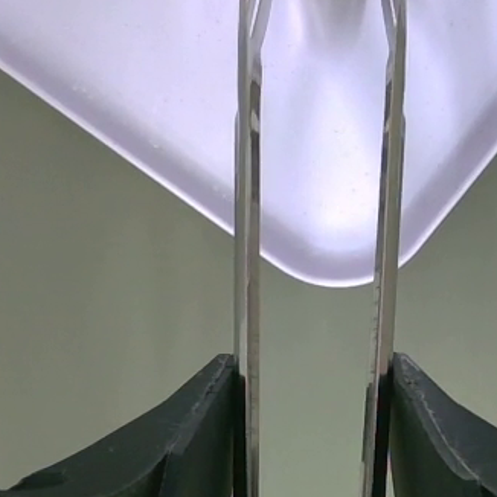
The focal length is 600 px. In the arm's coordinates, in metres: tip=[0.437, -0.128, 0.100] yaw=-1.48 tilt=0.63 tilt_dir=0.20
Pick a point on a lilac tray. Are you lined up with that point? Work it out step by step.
Lilac tray: at (115, 25)
Where the gripper would land if lowered vertically: (331, 292)
Gap right in the image ~ -0.075 m
Gap up in the image ~ 0.096 m
Image right, in the arm's axes = (cos(yaw), sin(yaw)) = (cos(-1.48), sin(-1.48)) = (0.091, -0.996)
Image up, in the arm's axes = (-sin(yaw), cos(yaw)) = (0.996, 0.091)
Move = gap right * image right + gap up * image up = -0.075 * (0.091, -0.996) + 0.096 * (0.996, 0.091) = (0.089, 0.083) m
Goal = tip + move = (0.437, -0.128) + (0.089, 0.083) = (0.526, -0.045) m
Distance to move = sqrt(0.089**2 + 0.083**2) = 0.122 m
Lined up (within 0.02 m)? 0.122 >= 0.02, so no
